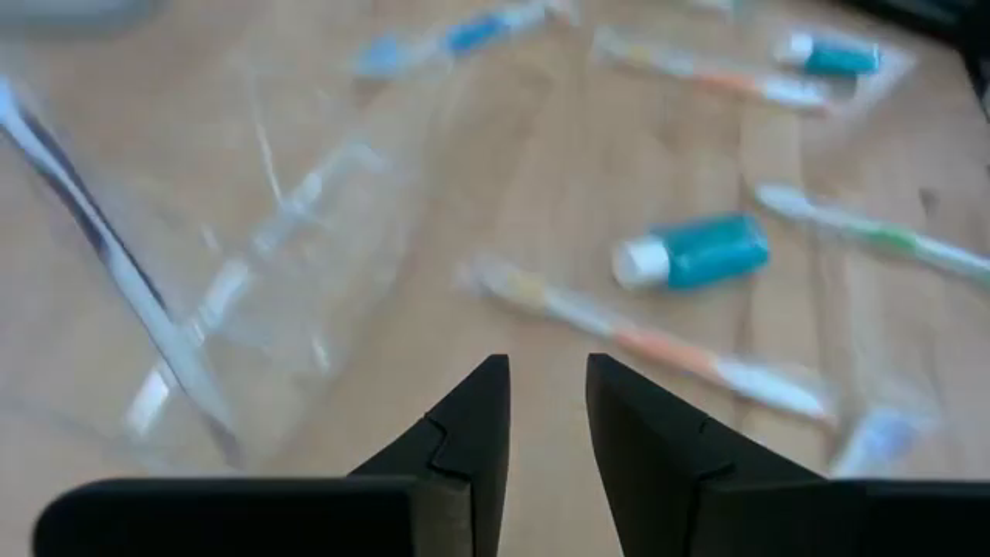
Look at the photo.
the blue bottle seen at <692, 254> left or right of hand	right
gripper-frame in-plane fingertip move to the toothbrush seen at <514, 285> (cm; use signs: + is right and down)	[-0.3, 3.2]
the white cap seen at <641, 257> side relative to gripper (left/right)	right
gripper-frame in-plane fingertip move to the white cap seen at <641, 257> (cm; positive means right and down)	[6.3, 2.0]
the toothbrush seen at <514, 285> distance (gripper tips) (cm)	14.3
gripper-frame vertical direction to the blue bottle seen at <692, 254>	down
